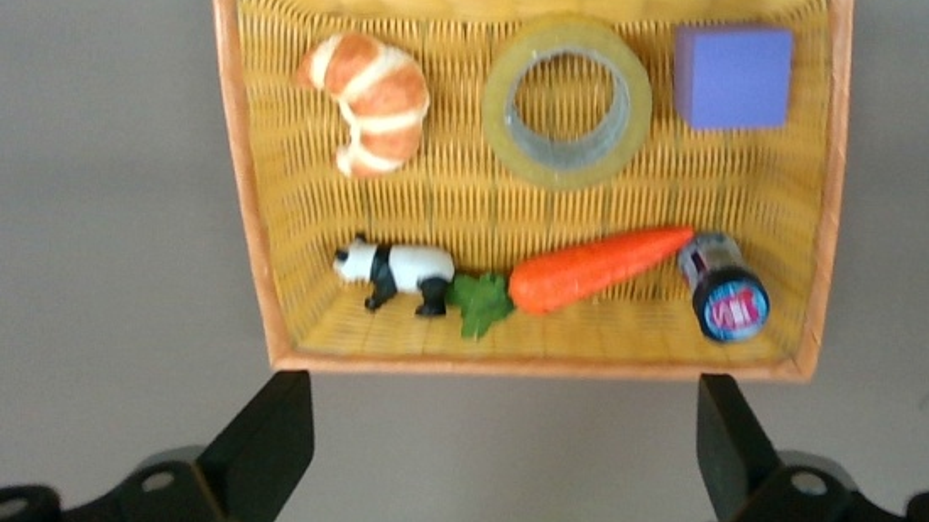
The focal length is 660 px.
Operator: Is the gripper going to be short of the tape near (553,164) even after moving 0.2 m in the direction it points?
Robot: yes
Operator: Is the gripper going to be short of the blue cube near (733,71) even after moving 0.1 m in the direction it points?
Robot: yes
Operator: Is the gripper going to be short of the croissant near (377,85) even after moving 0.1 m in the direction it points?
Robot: yes
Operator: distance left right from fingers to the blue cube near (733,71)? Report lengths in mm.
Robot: right 126
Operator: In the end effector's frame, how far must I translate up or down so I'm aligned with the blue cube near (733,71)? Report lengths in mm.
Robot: up 98
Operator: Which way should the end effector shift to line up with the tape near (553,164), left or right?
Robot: right
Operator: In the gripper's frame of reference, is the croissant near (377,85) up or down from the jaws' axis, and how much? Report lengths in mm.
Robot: up 90
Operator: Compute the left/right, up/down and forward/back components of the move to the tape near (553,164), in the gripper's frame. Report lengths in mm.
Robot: right 15; up 38; forward 281
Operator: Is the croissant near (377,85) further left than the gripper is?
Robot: yes
